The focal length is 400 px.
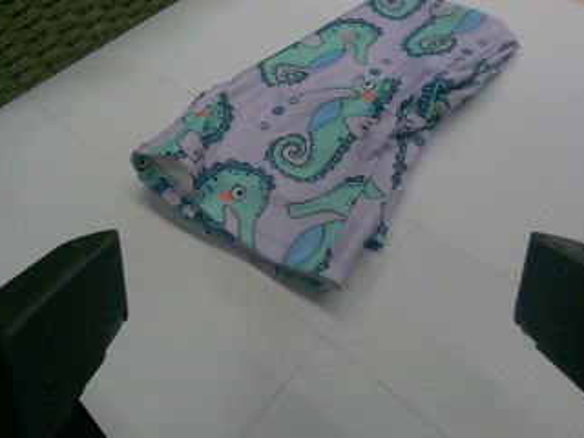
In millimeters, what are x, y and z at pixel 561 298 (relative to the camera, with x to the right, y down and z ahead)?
(54, 16, 80)

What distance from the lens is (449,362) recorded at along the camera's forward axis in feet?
0.66

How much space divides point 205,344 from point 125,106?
226 mm

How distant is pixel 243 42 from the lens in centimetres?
37.7

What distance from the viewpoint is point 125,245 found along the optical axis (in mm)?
259

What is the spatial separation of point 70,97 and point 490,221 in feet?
1.17

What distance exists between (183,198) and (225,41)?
0.21 metres

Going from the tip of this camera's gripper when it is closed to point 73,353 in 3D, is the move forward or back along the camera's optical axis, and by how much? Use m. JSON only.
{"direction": "back", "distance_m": 0.043}

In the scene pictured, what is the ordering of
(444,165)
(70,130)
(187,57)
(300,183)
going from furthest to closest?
1. (187,57)
2. (70,130)
3. (444,165)
4. (300,183)

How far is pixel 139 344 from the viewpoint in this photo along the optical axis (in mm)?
221

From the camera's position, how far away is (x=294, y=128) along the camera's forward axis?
278 millimetres

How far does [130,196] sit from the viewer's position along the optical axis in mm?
281

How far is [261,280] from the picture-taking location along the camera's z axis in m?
0.24

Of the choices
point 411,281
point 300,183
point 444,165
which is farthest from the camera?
point 444,165

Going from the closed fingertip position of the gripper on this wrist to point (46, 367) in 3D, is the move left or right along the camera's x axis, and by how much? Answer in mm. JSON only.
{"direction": "left", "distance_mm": 45}

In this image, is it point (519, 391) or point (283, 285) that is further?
point (283, 285)

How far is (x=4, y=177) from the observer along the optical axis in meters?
0.30

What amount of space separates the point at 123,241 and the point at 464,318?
0.21 m

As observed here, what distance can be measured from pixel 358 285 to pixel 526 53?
0.26 m

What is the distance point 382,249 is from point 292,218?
0.06 meters

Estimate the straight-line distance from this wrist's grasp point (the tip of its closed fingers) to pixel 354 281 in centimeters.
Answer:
12.6

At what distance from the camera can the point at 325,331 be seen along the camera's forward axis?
0.22 meters

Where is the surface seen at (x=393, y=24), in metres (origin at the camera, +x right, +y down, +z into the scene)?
(0.089, -0.171, 0.350)

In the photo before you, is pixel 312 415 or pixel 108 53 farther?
pixel 108 53

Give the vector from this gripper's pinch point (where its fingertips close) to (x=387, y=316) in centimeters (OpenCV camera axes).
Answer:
(4.6, 4.7, 10.5)

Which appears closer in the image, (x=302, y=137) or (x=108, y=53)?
(x=302, y=137)

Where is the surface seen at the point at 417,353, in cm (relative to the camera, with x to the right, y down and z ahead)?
(6.4, 6.9, 20.6)
